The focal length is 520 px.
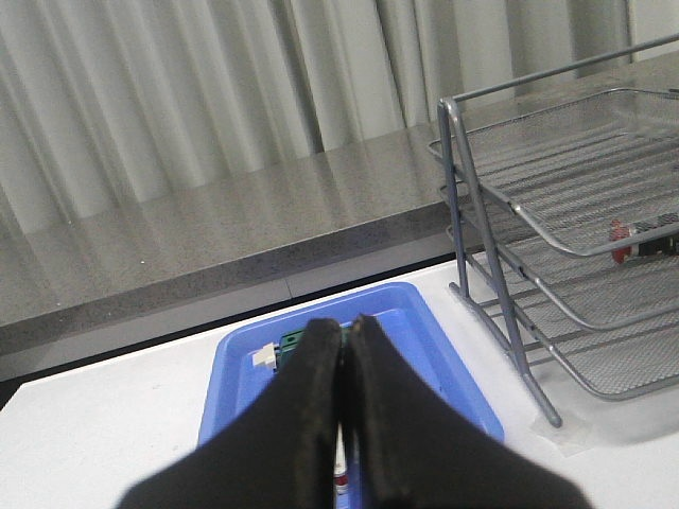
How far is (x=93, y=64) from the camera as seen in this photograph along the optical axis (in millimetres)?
1162

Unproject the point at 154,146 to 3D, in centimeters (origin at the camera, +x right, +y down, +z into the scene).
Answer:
(-45.4, -20.5, 127.4)

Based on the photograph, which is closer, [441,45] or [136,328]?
[136,328]

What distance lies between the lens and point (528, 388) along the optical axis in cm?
48.4

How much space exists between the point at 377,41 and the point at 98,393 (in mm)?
931

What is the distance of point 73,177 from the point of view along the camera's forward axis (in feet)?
4.08

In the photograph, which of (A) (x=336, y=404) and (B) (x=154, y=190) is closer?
(A) (x=336, y=404)

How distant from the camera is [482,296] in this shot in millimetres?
636

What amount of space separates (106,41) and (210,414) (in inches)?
38.25

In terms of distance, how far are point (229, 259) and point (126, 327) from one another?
17.9cm

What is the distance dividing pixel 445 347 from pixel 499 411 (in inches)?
3.20

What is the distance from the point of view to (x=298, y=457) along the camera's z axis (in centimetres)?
6.7

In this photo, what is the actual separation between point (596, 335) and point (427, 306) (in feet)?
0.59

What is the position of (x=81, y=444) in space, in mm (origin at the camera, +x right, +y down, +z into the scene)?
(-290, 239, 587)

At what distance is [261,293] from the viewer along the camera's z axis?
75.9 cm

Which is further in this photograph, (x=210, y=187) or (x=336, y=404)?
(x=210, y=187)

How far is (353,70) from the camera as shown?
1225mm

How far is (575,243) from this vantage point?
1.264 ft

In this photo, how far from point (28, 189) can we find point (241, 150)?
512 mm

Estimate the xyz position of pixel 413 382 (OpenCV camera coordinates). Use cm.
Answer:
(1.2, 2.5, 8.7)

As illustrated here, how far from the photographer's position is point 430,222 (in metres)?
0.75

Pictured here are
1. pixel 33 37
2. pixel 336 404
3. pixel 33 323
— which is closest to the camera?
pixel 336 404

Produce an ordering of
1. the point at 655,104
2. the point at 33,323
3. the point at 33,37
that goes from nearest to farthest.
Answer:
1. the point at 655,104
2. the point at 33,323
3. the point at 33,37
